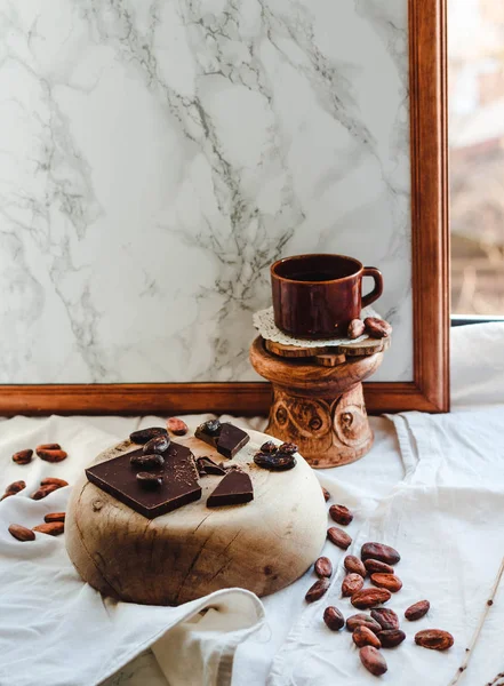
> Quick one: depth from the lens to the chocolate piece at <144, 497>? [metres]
1.08
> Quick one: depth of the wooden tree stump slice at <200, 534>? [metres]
1.06
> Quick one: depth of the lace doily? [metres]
1.23
